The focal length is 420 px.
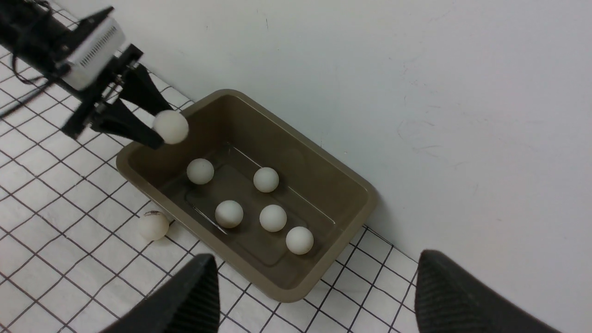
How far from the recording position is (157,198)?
528 mm

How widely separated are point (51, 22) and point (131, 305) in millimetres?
333

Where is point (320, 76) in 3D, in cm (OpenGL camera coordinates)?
(2.1, 13.2, -56.5)

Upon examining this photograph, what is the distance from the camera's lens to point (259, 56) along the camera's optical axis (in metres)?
0.610

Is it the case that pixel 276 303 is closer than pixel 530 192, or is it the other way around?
pixel 530 192

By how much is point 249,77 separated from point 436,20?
0.305 m

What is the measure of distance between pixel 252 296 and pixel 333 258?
0.128 metres

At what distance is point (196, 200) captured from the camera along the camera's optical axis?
64.2cm

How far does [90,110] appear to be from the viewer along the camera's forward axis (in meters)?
0.439

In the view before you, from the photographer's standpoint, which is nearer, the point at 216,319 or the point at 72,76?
the point at 216,319

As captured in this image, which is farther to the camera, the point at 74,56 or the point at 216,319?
the point at 74,56

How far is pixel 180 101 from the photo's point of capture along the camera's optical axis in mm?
766

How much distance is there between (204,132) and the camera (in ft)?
2.185

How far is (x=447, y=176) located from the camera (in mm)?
539

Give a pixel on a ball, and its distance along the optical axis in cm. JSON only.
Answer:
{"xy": [171, 126], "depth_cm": 48.6}

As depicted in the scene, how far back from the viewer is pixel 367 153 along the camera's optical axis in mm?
595

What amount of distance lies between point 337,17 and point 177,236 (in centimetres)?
36.5

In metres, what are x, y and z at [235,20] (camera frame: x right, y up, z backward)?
(-0.099, 0.219, -0.598)
